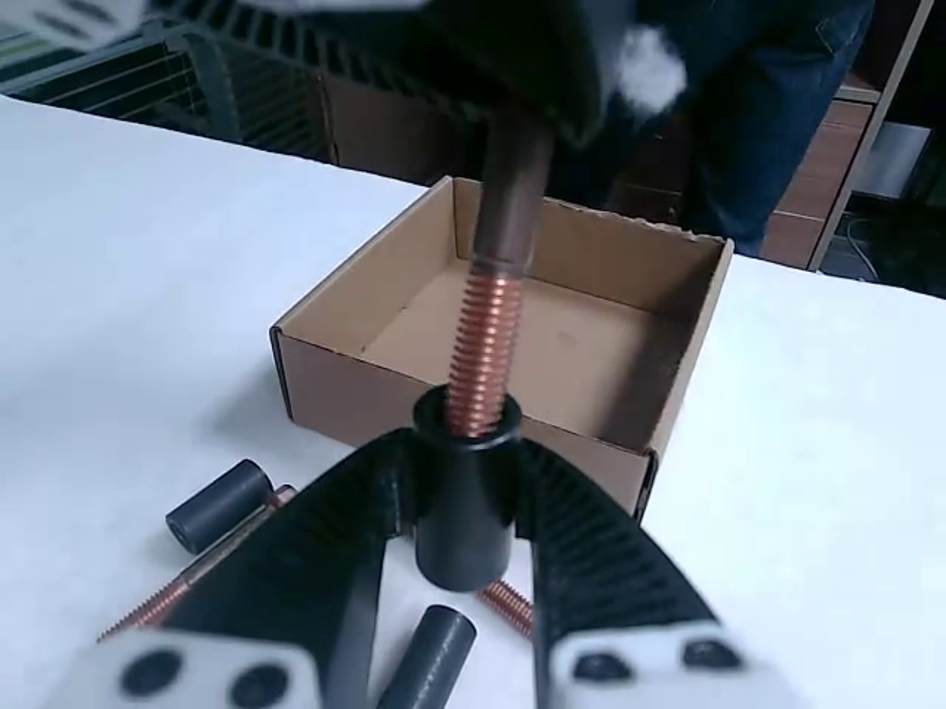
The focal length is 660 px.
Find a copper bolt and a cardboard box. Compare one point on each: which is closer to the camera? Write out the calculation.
Copper bolt: pixel (488, 347), depth ~ 11.7 cm
Cardboard box: pixel (355, 399), depth ~ 27.2 cm
Comparison: 11.7 < 27.2
Closer: copper bolt
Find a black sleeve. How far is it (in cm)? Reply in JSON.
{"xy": [464, 520], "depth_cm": 12.8}
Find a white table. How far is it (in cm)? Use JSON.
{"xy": [133, 251], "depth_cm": 39.6}
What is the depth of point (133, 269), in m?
0.383
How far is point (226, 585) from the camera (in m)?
0.090
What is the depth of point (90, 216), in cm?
42.7
